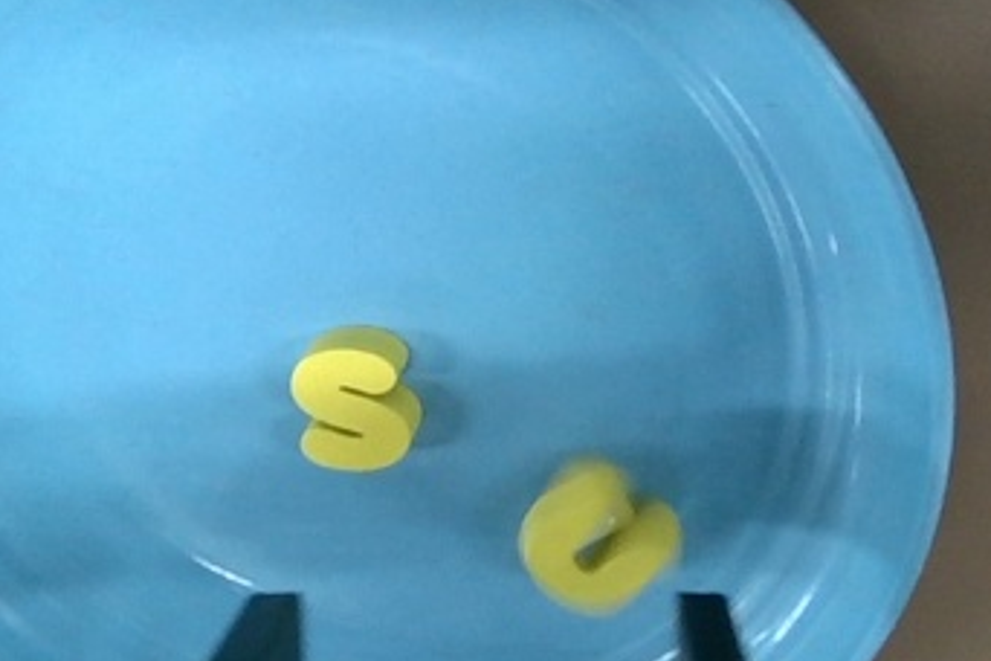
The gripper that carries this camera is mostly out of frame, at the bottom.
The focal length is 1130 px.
If the end effector should aim straight at the blue plate located at <189, 68>, what in-plane move is needed?
4.6 centimetres to the left and 8.5 centimetres up
The blue plate located at <189, 68>: how far in front of the fingers, along the direction the hand points?
1.5 centimetres
